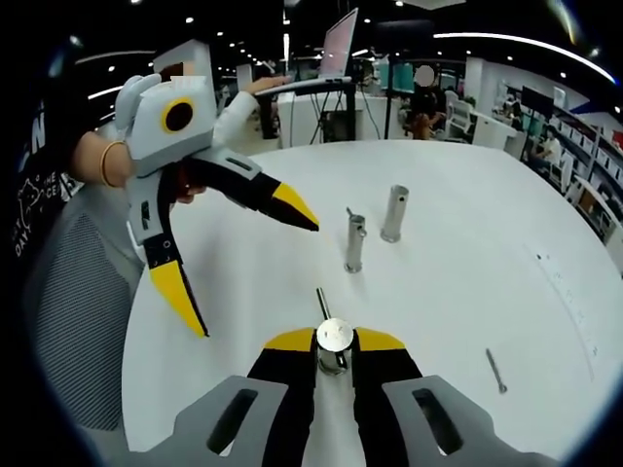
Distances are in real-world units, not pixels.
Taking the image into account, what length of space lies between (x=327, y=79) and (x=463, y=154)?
0.450 m

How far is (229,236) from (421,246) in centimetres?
24.4

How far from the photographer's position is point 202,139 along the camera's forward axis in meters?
0.137

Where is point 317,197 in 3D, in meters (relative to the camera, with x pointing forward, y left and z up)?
(0.309, 0.010, 0.060)

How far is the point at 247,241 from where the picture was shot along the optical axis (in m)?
0.245

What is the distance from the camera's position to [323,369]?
0.132m

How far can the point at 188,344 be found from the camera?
5.69 inches

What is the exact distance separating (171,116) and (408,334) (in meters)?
0.249

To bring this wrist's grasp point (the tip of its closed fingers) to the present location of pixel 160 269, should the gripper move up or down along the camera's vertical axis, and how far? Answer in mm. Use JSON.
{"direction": "up", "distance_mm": 42}

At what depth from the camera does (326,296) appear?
0.188 m

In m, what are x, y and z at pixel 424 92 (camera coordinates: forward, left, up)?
(1.332, -0.884, 1.278)

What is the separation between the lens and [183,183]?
16.0 cm

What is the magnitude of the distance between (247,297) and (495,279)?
11.04 inches

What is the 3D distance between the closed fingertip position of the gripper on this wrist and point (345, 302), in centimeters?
5.8

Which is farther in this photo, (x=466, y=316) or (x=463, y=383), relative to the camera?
(x=466, y=316)

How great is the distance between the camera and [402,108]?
1.857 m

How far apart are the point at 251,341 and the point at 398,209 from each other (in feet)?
0.627

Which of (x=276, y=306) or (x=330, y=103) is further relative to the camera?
(x=330, y=103)

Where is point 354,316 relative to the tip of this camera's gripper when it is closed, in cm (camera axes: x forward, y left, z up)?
(4.5, -2.2, -0.8)

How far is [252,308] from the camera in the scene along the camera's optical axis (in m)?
0.178

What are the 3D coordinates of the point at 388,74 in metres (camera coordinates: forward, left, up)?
(1.218, -0.516, 1.314)

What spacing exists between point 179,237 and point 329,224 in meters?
0.227

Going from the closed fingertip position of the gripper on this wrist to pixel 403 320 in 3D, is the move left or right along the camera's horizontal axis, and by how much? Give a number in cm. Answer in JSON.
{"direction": "right", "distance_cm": 6.6}

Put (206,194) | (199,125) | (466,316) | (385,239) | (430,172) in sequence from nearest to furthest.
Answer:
(199,125) → (466,316) → (385,239) → (206,194) → (430,172)

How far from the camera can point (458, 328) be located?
0.489 ft

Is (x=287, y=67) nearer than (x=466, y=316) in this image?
No

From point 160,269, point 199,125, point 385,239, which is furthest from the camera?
point 385,239
